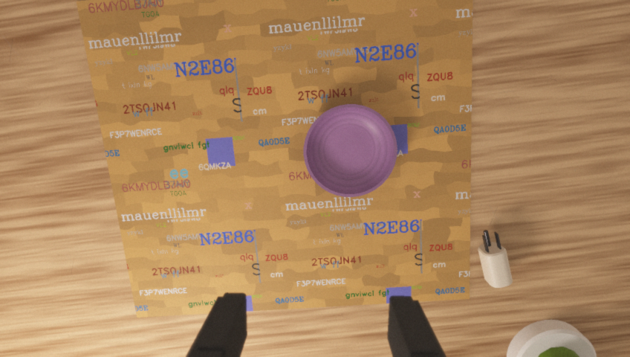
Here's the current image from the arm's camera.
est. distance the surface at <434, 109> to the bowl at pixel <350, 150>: 9.5 centimetres
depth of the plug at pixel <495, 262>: 38.6 centimetres
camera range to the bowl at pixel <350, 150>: 38.9 centimetres
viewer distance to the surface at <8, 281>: 43.5 centimetres
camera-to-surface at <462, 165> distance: 39.4 centimetres
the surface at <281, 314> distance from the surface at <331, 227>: 12.1 centimetres
